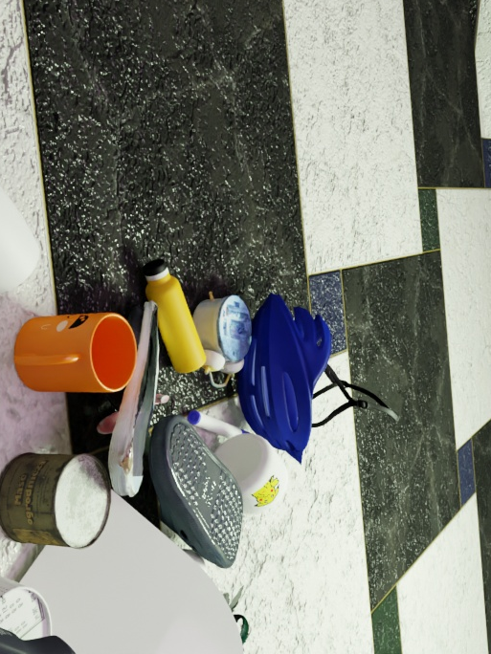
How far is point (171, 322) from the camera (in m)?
1.055
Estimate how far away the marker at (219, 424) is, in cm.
118.7
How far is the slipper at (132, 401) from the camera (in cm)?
95.6
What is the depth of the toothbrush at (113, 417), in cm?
102.5
